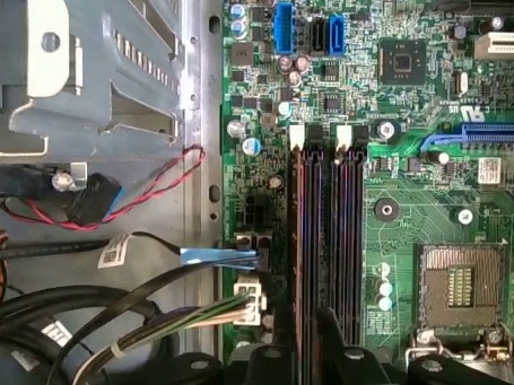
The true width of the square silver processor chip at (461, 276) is 4 cm.
